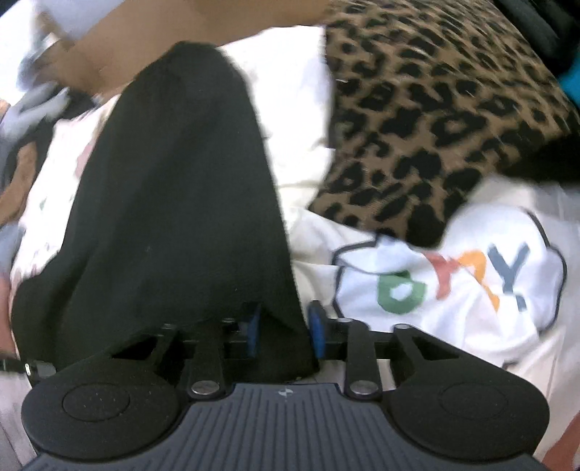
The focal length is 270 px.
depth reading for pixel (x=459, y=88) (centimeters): 11
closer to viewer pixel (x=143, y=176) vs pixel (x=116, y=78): pixel (x=143, y=176)
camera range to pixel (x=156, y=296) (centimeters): 17
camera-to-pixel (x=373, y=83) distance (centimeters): 14
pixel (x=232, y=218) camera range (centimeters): 17
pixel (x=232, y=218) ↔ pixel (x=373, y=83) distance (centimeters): 13
